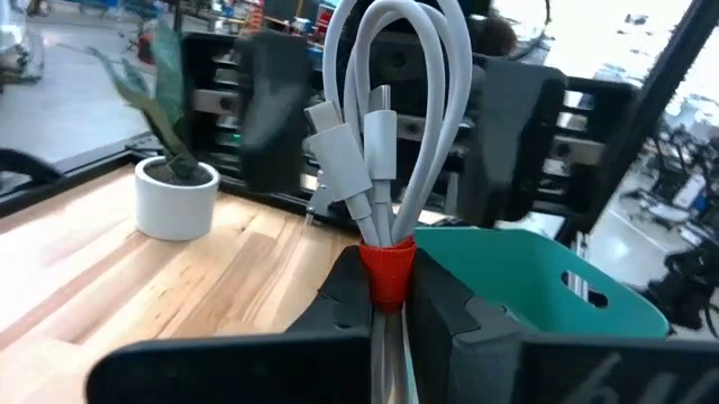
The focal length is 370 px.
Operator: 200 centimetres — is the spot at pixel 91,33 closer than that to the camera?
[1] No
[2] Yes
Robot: 1
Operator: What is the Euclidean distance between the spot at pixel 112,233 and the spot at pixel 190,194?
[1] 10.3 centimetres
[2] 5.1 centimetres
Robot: 1
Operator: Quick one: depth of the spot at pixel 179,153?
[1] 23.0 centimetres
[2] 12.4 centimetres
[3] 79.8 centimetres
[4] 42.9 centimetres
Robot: 4
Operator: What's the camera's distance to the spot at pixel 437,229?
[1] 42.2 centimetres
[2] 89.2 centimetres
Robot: 1
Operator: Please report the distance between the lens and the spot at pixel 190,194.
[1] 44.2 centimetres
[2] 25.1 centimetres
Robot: 1
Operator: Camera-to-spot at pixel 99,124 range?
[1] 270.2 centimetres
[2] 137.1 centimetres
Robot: 1
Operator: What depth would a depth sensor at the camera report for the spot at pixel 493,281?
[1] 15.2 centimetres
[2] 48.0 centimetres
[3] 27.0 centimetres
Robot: 2
